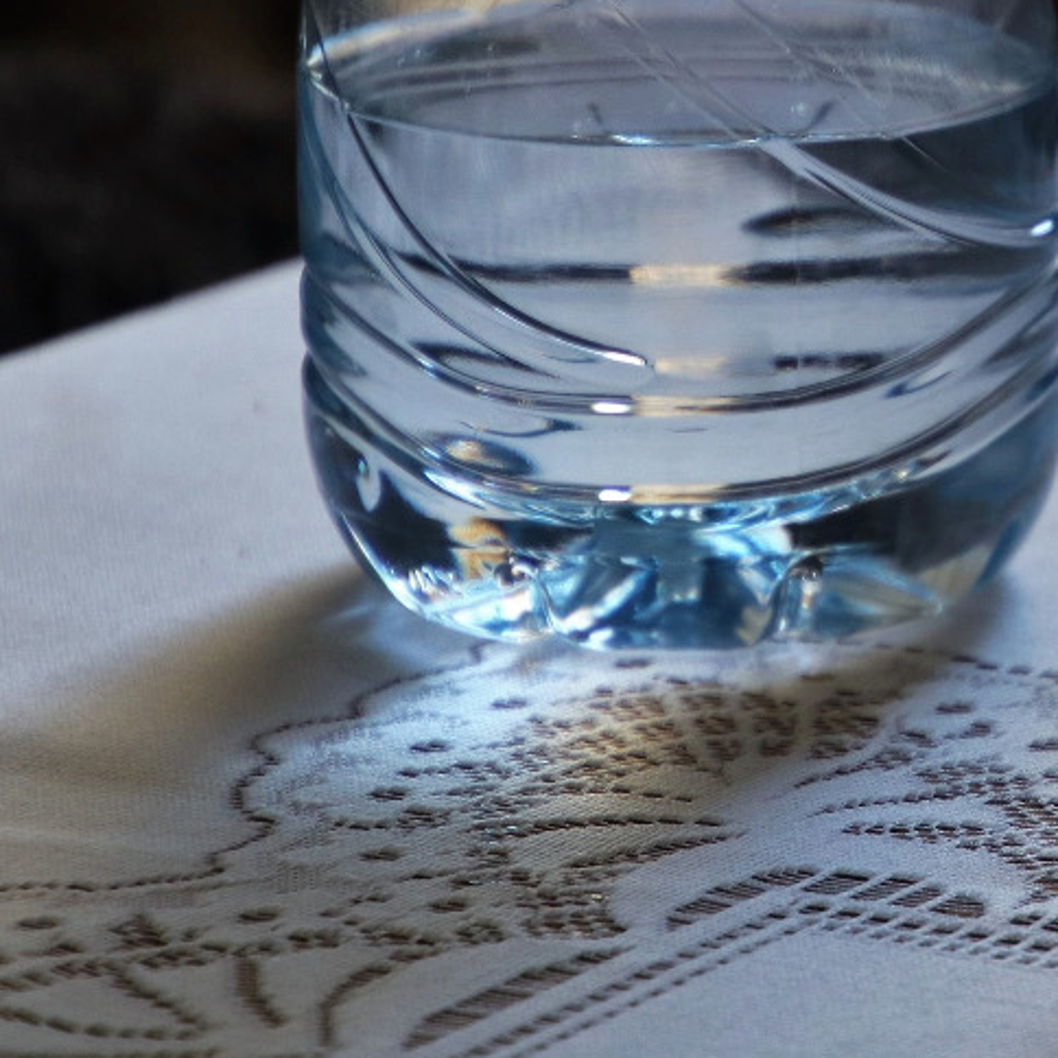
1. please estimate depth for the bottle base at (687,543)
In mm, please.
549mm
2. How far off is pixel (1002,165) from the bottle base at (687,543) in mm?
66mm
3. For this image, determine the depth of pixel (390,285). In mm, please.
552mm
4. How far back from the lens is pixel (718,228) in mm?
538mm
5. Pixel (497,571) is how far from the camera in mm?
555mm
6. distance camera pixel (1002,165)
In mm, please.
562mm
7. how far between pixel (718,228) and pixel (390,285)
In mm, please.
48mm
